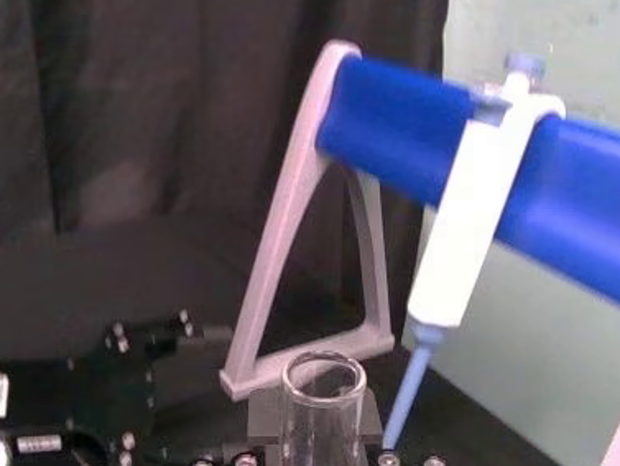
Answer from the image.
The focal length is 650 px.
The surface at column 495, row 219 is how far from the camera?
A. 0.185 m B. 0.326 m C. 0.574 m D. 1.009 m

B

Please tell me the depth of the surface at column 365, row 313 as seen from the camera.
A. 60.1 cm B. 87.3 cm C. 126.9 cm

A

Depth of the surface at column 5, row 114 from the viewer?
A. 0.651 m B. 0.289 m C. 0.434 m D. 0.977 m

A

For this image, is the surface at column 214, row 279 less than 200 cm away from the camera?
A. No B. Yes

B

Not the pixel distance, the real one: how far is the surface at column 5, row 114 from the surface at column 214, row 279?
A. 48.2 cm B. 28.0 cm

B

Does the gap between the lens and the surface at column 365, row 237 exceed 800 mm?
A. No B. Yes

A

